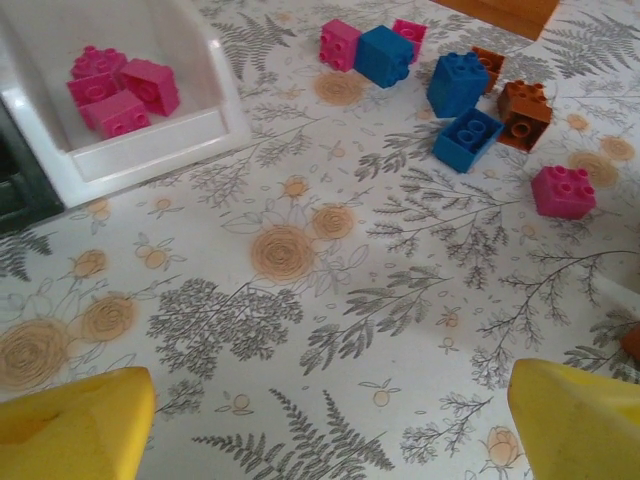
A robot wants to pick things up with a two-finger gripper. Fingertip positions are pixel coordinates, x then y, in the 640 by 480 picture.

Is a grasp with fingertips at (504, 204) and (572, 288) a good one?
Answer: No

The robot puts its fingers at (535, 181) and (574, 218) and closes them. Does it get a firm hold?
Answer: No

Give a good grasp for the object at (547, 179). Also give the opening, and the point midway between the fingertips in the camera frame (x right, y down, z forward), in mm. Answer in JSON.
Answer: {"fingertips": [[508, 190], [608, 205]], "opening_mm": 76, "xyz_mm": [173, -31, 284]}

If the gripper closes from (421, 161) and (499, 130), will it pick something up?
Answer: No

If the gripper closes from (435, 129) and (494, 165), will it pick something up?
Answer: Yes

